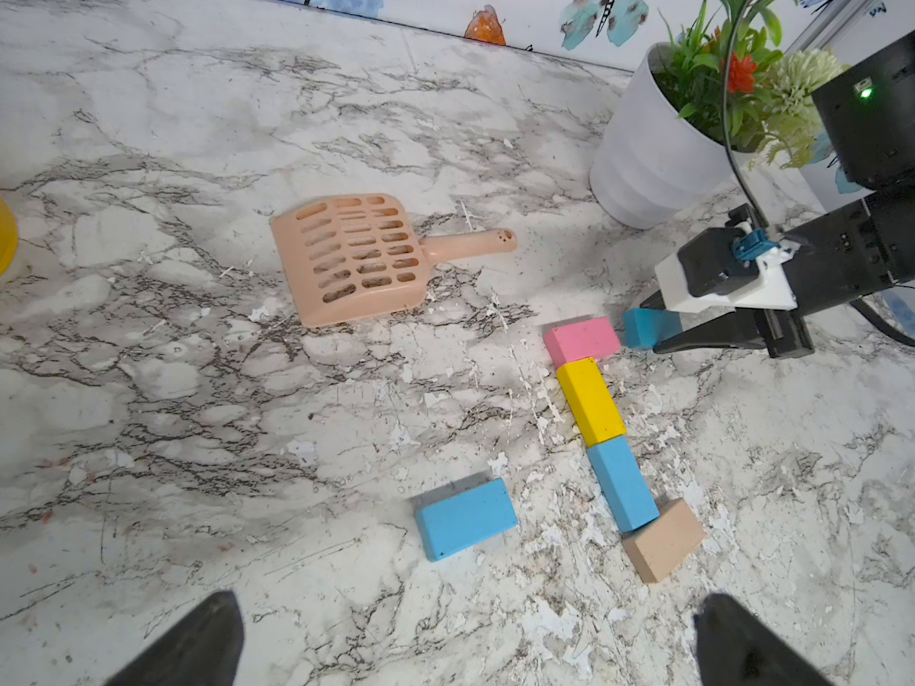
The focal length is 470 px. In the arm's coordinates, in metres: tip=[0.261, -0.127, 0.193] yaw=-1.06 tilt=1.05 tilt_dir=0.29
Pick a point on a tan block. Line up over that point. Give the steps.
Tan block: at (662, 539)
Going straight down, the gripper lands at: (339, 631)
Error right in the picture ≈ 0.209 m
Error up in the picture ≈ 0.052 m
Picture right, in the arm's axes = (cos(yaw), sin(yaw)) = (cos(-1.06), sin(-1.06)) = (0.489, -0.872)
Picture up, in the arm's axes = (-sin(yaw), cos(yaw)) = (0.872, 0.489)
Move = error right · picture right + error up · picture up = 0.209 · (0.489, -0.872) + 0.052 · (0.872, 0.489) = (0.148, -0.157) m
New position = tip + move = (0.261, -0.127) + (0.148, -0.157) = (0.409, -0.284) m
Length of the move = √(0.148² + (-0.157)²) = 0.216 m
Lined up before moving (within 0.02 m)? 0.216 ≥ 0.02, so no
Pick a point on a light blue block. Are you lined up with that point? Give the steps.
Light blue block: at (622, 485)
Going straight down, the gripper lands at: (339, 631)
Error right in the picture ≈ 0.181 m
Error up in the picture ≈ 0.083 m
Picture right, in the arm's axes = (cos(yaw), sin(yaw)) = (cos(-1.06), sin(-1.06)) = (0.489, -0.872)
Picture up, in the arm's axes = (-sin(yaw), cos(yaw)) = (0.872, 0.489)
Move = error right · picture right + error up · picture up = 0.181 · (0.489, -0.872) + 0.083 · (0.872, 0.489) = (0.161, -0.117) m
New position = tip + move = (0.261, -0.127) + (0.161, -0.117) = (0.422, -0.244) m
Length of the move = √(0.161² + (-0.117)²) = 0.199 m
Lined up (within 0.02 m)? 0.199 ≥ 0.02, so no
